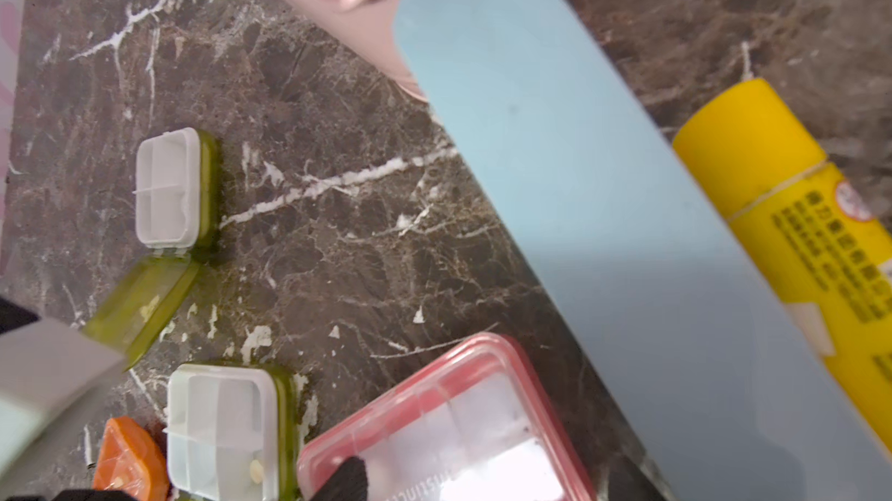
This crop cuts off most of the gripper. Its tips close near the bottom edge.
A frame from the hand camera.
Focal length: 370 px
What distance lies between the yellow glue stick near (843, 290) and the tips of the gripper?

~8.9 cm

